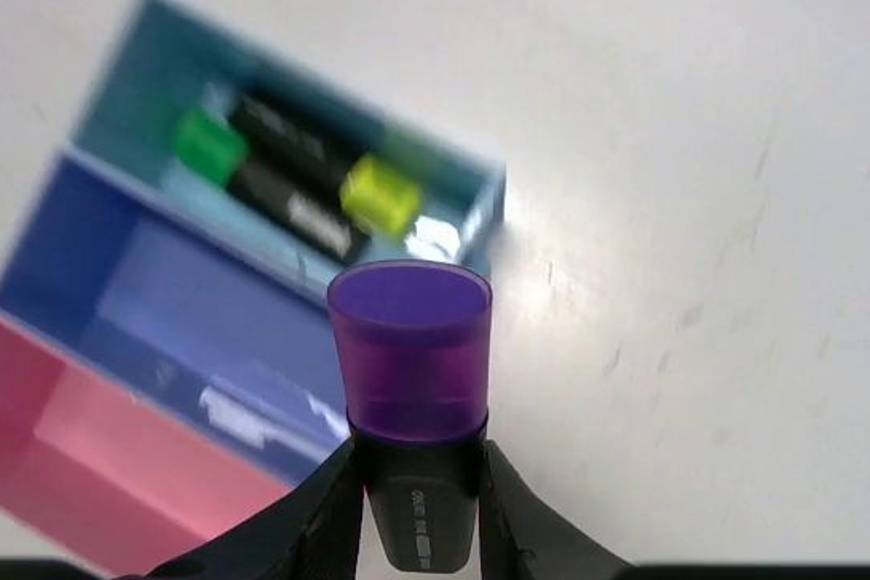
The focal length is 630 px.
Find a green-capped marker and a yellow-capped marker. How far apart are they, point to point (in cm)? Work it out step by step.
Green-capped marker: pixel (209, 144), depth ≈ 30.0 cm
Yellow-capped marker: pixel (380, 192), depth ≈ 29.1 cm
Gap in the image plane ≈ 8.8 cm
Depth gap = 30.0 - 29.1 = 0.9 cm
Total distance = sqrt(gap in the image plane^2 + depth gap^2) = sqrt(8.8^2 + 0.9^2) = 8.8 cm
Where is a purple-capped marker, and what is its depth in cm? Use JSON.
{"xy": [411, 352], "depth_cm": 10.5}
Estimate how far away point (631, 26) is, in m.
0.297
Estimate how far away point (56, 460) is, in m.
0.318
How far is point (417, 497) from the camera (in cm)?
13.5
